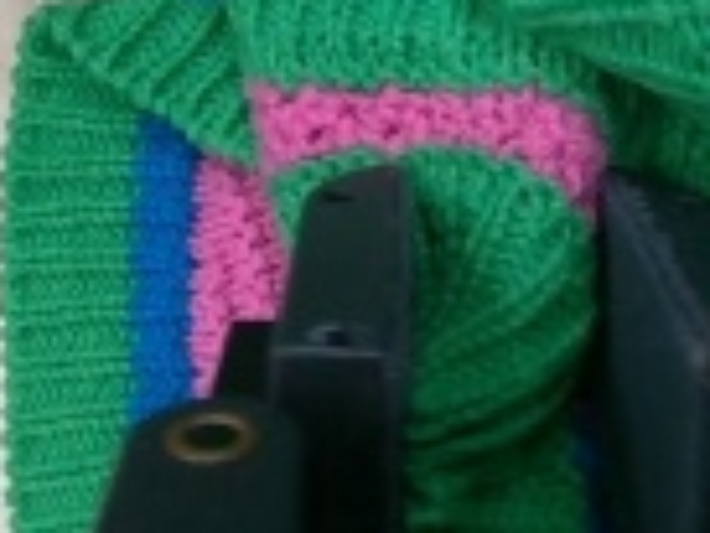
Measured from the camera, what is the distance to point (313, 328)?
7.4 cm

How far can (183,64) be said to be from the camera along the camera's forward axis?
4.69 inches

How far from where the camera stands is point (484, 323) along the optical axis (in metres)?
0.09

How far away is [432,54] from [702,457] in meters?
0.04

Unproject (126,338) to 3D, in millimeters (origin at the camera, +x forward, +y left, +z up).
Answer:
(120, 24, -7)

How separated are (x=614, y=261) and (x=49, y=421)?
64 millimetres

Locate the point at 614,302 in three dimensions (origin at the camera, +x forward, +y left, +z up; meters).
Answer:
(0.088, -0.020, -0.003)

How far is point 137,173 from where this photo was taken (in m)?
0.12

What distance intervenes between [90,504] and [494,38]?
6.1cm

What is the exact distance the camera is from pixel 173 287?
0.392 ft

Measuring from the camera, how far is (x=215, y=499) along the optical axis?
63mm

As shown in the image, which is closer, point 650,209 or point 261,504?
point 261,504

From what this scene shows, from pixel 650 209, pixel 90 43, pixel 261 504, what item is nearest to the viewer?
pixel 261 504

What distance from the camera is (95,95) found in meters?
0.13

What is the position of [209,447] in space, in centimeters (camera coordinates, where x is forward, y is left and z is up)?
(6.8, 0.9, -1.1)

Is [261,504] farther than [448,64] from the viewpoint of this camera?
No

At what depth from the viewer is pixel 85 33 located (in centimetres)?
12.3

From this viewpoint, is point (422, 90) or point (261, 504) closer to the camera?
point (261, 504)

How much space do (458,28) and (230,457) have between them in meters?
0.04

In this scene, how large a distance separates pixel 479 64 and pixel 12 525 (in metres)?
0.07

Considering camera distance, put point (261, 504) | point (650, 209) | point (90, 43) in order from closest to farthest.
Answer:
point (261, 504) < point (650, 209) < point (90, 43)

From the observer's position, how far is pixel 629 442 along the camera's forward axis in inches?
3.31

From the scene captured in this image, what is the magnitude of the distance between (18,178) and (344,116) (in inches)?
1.97
